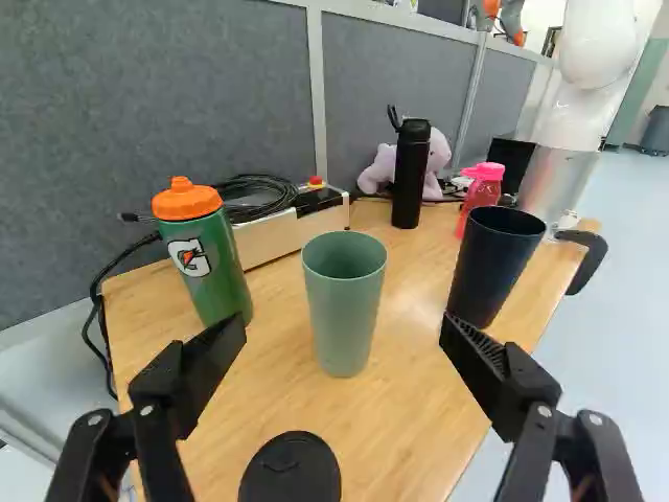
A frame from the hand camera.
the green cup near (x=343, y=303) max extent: 17.5 centimeters
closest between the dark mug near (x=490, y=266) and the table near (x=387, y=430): the table
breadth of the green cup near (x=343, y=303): 7.3 centimeters
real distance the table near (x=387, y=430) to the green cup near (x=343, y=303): 15.3 centimeters
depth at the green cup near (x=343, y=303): 23.2 centimeters
